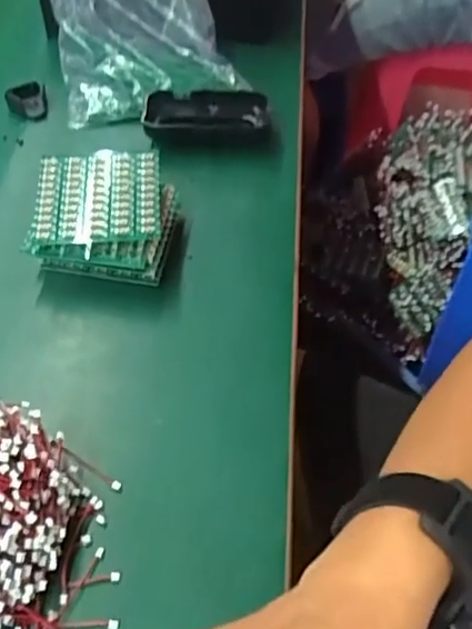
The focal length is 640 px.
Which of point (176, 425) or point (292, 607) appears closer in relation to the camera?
point (292, 607)

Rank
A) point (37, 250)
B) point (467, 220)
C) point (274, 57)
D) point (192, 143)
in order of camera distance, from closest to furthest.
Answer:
point (37, 250) < point (192, 143) < point (274, 57) < point (467, 220)

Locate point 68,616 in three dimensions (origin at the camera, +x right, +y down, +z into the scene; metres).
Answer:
(-0.088, 0.158, 0.341)

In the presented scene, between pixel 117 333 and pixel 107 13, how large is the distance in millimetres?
317

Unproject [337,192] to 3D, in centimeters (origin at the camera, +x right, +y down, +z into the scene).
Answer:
(16.1, -19.4, 100.7)

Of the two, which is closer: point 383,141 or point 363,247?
point 363,247

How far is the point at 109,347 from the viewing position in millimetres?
434

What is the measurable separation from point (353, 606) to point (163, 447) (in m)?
0.190

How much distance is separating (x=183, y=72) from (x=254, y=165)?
0.117 meters

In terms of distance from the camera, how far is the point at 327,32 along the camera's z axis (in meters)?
1.033

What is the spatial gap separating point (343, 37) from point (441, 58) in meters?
0.310

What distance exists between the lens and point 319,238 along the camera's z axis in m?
0.905

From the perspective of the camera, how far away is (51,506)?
34.4 cm

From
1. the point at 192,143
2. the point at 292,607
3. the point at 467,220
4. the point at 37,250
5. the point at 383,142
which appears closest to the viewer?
the point at 292,607

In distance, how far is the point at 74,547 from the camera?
36.0cm

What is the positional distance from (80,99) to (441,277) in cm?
51.9

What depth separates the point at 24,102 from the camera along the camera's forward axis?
574mm

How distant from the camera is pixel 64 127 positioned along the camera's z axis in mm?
564

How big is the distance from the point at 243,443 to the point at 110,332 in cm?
12.0

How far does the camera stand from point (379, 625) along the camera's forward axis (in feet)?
0.742

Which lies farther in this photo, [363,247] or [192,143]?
[363,247]

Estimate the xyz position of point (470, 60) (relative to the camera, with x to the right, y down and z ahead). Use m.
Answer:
(0.465, -0.503, 1.246)

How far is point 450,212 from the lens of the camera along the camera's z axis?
88.3cm
